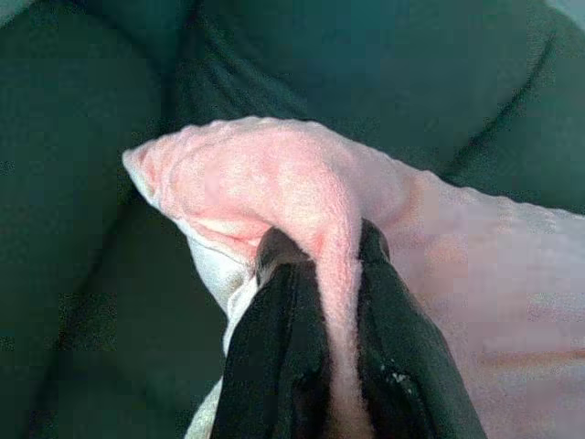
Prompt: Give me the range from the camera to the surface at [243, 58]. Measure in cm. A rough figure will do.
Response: 48 cm or so.

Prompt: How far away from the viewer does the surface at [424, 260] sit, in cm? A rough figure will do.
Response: 12 cm.

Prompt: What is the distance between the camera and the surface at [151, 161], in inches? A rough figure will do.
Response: 7 in, roughly.

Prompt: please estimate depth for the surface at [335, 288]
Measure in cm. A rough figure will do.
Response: Depth: 7 cm.

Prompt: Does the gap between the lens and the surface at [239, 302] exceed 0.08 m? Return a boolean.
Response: true

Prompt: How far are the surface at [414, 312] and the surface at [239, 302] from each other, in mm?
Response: About 62 mm apart.

